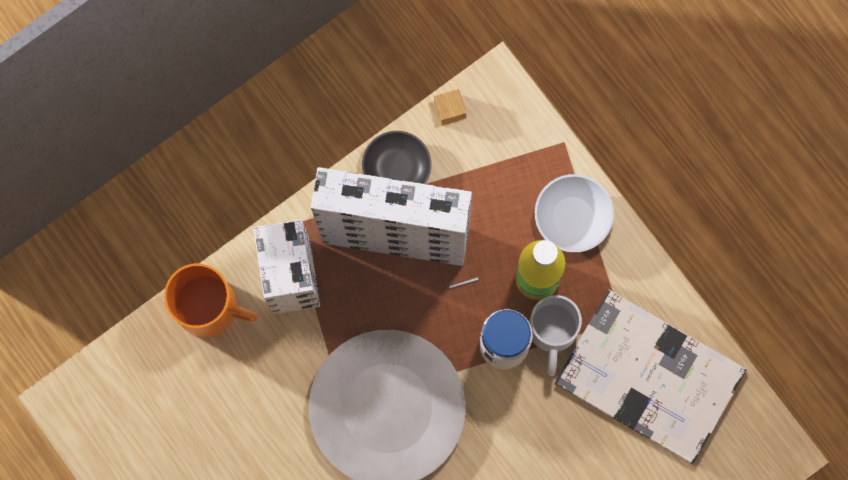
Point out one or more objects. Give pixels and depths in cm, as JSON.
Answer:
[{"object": "bottle", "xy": [540, 269], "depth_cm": 275.6}, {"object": "box", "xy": [286, 267], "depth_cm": 277.7}]

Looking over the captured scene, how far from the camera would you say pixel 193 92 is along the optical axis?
11.635 ft

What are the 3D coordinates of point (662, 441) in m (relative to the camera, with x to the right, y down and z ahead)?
(0.318, 0.268, 2.888)

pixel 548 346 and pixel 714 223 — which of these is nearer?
pixel 548 346

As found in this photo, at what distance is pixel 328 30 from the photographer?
3717 mm

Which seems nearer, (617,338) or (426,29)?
(617,338)

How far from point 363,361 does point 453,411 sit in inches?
5.46

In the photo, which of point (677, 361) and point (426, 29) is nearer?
point (677, 361)

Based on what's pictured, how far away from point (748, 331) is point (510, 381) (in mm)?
828

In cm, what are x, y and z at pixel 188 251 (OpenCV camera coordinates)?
(-39.8, 1.9, 366.0)

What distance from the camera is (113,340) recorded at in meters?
2.935

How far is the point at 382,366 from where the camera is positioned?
292.0 centimetres

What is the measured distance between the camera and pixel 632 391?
9.510ft

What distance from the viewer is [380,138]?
2.954 meters

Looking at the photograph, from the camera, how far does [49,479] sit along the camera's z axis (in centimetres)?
360.2

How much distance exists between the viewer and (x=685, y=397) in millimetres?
2897

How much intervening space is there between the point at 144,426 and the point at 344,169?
44.1 cm

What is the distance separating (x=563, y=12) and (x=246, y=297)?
3.365 ft
